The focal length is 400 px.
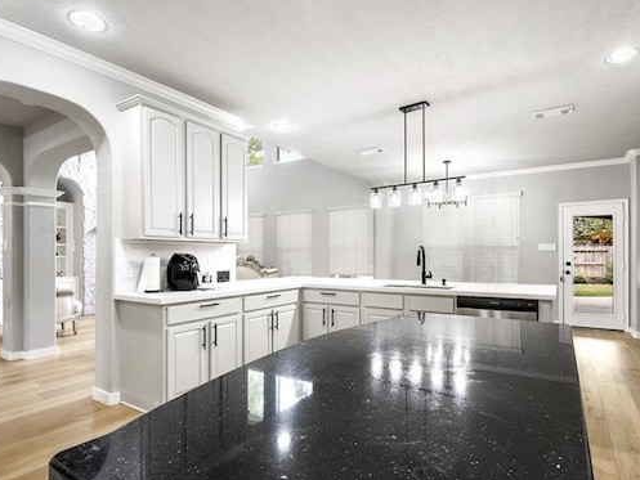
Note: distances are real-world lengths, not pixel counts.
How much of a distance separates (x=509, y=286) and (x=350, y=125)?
7.55 feet

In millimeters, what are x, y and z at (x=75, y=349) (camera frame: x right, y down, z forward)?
(-2939, 1322, 4923)

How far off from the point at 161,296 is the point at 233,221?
115cm

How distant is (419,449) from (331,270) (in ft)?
23.3

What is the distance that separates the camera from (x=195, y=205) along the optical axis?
11.4ft

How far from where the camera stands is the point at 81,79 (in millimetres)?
2979

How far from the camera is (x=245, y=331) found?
11.3ft

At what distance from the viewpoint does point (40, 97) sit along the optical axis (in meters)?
2.85

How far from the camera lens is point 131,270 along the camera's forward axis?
3.29m

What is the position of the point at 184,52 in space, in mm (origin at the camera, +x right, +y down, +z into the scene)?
(-930, -1294, 2862)

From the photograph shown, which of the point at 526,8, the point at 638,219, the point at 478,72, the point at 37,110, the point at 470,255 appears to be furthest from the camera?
the point at 470,255

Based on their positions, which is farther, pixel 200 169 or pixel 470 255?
pixel 470 255

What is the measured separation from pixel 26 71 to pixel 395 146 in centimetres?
380

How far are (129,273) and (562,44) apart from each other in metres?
3.56

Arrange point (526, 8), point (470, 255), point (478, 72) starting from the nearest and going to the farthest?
1. point (526, 8)
2. point (478, 72)
3. point (470, 255)

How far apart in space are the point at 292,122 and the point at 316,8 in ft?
6.45

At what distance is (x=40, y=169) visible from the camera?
183 inches

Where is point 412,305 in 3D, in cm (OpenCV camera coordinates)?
(83, 59, 357)

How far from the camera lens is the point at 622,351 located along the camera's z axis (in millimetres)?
4629

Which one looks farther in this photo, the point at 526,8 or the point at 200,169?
the point at 200,169

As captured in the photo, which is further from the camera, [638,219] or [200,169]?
[638,219]

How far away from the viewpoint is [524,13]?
2.38 metres

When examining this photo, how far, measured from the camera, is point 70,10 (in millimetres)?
2427
